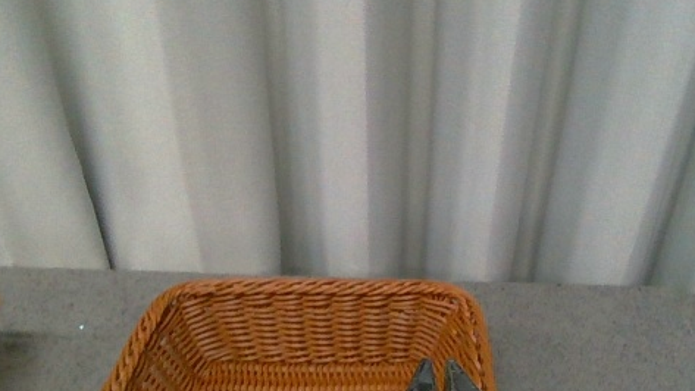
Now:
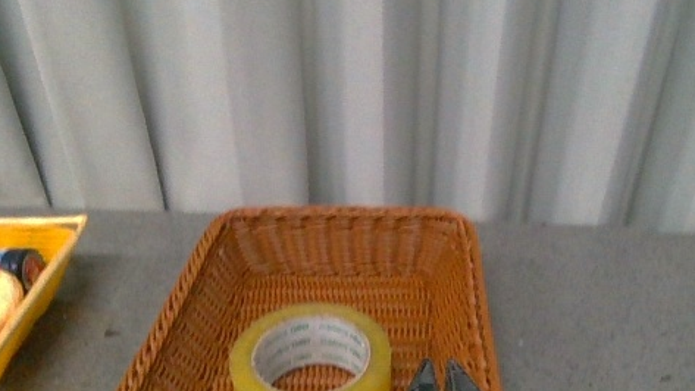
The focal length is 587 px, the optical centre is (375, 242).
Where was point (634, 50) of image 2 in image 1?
[672, 85]
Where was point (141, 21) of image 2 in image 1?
[70, 47]
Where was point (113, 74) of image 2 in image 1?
[36, 112]
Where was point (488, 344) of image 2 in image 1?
out of view
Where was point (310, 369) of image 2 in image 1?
out of view
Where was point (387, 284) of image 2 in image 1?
[372, 375]
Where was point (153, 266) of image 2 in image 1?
[86, 348]
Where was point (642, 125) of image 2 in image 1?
[676, 171]
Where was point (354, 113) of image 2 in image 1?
[332, 158]
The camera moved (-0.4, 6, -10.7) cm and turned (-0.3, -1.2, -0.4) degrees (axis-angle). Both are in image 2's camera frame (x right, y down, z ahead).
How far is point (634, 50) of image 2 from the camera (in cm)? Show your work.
Match in image 1: (672, 85)
Lens distortion: small
With the camera's turn undone = (672, 85) rotated by (0.3, 1.2, 0.4) degrees = (689, 82)
Disparity in x = 689 − 634 = 55 px
Pixels from centre = 689 − 375 = 314 px
Depth = (focal length × move right − pixels from centre × move ahead) ÷ disparity = (587 × (-0.4) − 314 × (-10.7)) ÷ 55 = (-234.8 − (-3359.8)) ÷ 55 = 3125 ÷ 55 = 56.8 cm
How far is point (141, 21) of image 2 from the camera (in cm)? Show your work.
Match in image 1: (70, 47)
Lens distortion: small
With the camera's turn undone = (70, 47) rotated by (0.3, 1.2, 0.4) degrees = (86, 44)
Disparity in x = 86 − 141 = -55 px
Pixels from centre = 86 − 375 = -289 px
Depth = (focal length × move right − pixels from centre × move ahead) ÷ disparity = (587 × (-0.4) − (-289) × (-10.7)) ÷ (-55) = (-234.8 − 3092.3) ÷ (-55) = -3327.1 ÷ (-55) = 60.5 cm
